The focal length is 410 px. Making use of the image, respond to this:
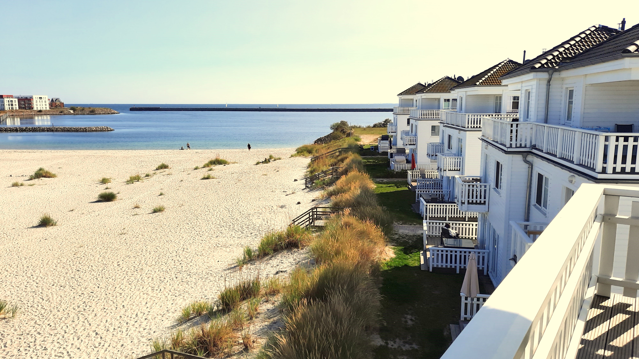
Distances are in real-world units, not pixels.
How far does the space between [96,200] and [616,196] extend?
31.4 metres

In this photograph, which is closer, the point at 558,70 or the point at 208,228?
the point at 558,70

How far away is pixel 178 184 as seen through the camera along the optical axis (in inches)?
1373

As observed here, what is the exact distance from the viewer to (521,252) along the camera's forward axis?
31.7 feet

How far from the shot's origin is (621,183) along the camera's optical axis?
7.68m

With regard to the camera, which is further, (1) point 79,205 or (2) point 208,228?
(1) point 79,205

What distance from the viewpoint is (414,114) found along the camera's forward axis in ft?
111

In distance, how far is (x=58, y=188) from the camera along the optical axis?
3347cm

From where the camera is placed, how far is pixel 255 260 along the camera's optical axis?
1622cm

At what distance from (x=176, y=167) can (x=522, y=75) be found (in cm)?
4011

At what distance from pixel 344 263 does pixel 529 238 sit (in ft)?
16.5

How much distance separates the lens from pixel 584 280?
3203 millimetres

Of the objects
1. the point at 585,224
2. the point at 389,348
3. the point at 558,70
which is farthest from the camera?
the point at 558,70

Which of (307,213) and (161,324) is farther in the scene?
(307,213)

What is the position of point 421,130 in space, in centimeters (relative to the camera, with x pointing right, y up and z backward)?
(786, 378, -3189)

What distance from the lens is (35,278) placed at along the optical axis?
1534 centimetres

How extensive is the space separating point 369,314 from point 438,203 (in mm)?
11205

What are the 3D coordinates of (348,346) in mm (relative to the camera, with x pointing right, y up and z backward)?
(588, -3427, -8477)

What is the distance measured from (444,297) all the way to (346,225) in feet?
18.2

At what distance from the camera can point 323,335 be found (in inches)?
334

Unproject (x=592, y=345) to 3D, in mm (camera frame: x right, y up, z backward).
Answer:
(2047, -1248, -3096)

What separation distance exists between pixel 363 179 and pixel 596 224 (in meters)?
23.8

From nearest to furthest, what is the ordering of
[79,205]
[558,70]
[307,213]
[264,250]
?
[558,70] < [264,250] < [307,213] < [79,205]
